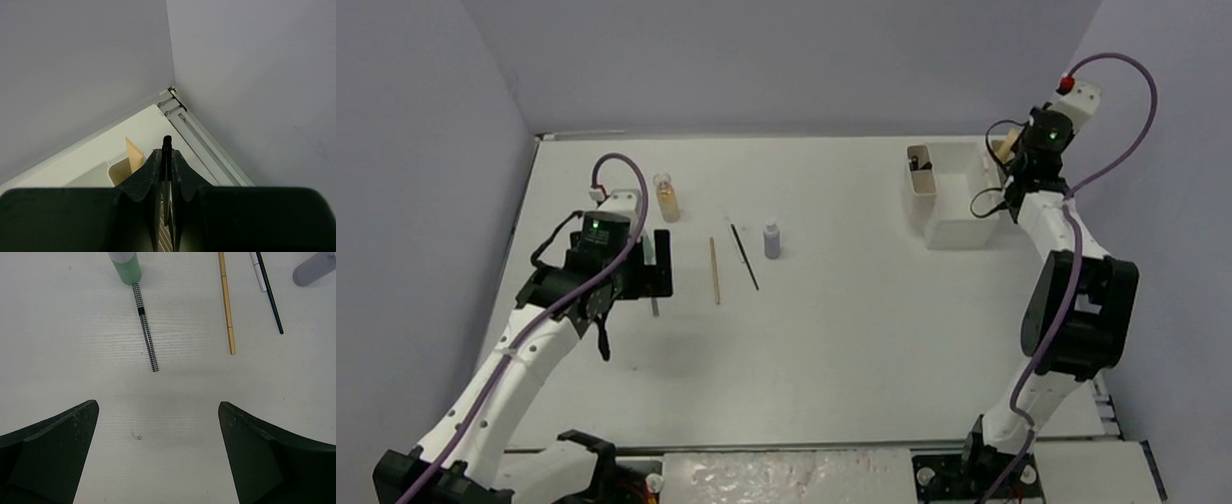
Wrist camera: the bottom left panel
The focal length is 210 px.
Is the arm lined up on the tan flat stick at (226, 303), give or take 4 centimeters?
Nope.
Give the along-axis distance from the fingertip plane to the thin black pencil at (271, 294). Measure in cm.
20.7 centimeters.
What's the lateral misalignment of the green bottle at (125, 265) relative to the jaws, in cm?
4.2 centimeters left.
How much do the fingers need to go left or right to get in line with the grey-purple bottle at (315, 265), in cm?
19.3 centimeters right.
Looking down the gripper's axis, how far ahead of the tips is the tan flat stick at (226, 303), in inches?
7.7 inches.
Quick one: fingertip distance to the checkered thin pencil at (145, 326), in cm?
17.7 centimeters.
